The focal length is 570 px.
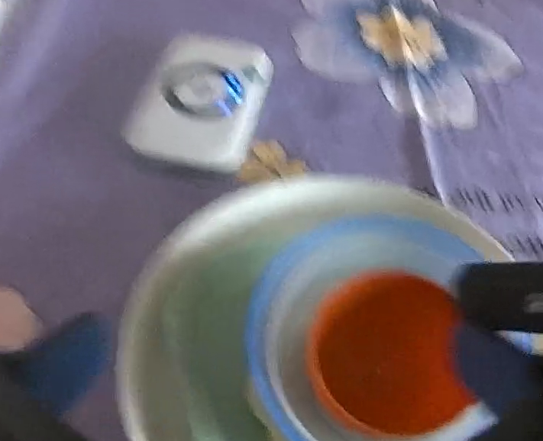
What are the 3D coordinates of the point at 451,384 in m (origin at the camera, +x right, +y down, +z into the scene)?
(0.064, 0.060, 0.191)

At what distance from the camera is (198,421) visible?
0.679ft

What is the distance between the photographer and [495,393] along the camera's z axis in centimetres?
11.1

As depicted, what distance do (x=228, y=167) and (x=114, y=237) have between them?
0.218 ft

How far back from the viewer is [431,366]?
0.20 m

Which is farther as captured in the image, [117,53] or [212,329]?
[117,53]

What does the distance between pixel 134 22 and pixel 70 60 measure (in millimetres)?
55

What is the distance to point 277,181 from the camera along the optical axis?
29.2cm

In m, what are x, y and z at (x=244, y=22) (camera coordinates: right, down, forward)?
(-0.019, -0.135, 0.370)

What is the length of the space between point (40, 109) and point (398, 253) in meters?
0.22

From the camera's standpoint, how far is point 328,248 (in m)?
0.21

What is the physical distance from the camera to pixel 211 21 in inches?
14.46

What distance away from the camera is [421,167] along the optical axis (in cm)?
30.9

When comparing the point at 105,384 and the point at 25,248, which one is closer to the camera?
the point at 105,384

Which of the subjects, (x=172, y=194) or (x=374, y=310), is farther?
(x=172, y=194)

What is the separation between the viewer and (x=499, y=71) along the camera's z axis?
14.76 inches

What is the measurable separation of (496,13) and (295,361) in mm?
371

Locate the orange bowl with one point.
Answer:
(386,352)
